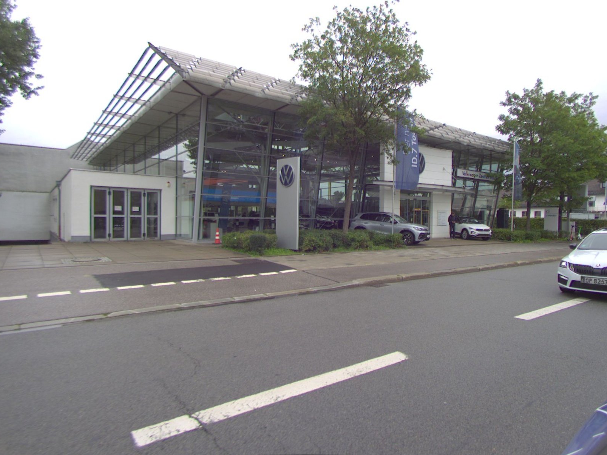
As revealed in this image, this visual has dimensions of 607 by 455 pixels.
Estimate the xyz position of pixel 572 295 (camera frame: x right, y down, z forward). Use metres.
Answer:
(5.67, 1.39, 7.91)

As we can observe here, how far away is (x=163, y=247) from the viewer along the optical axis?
1590cm

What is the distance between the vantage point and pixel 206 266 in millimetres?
10931

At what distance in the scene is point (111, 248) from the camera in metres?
15.1

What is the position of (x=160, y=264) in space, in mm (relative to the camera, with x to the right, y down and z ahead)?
(-4114, 1026, 10904)

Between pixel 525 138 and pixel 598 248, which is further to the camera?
pixel 525 138

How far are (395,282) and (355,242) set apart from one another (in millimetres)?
7234

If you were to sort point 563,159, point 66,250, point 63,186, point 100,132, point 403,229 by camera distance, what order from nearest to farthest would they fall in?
point 66,250 < point 403,229 < point 63,186 < point 100,132 < point 563,159

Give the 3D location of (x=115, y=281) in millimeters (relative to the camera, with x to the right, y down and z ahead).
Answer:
(-4318, 1201, 8706)

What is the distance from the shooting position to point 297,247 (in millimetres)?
15252

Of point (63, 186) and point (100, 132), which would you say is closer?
point (63, 186)

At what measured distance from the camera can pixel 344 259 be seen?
13.6 meters

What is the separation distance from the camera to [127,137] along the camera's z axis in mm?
26894

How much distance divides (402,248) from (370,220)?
3.93 metres

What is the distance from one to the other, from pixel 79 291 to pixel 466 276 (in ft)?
32.8

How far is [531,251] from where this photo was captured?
1892 cm

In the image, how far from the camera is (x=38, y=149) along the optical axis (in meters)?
39.1

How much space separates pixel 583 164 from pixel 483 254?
776 inches

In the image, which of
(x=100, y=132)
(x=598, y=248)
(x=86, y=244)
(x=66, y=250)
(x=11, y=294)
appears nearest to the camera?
(x=11, y=294)

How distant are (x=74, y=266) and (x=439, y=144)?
24.9 metres

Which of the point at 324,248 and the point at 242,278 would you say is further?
the point at 324,248

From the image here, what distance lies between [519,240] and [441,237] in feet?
18.3

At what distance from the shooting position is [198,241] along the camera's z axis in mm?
18472
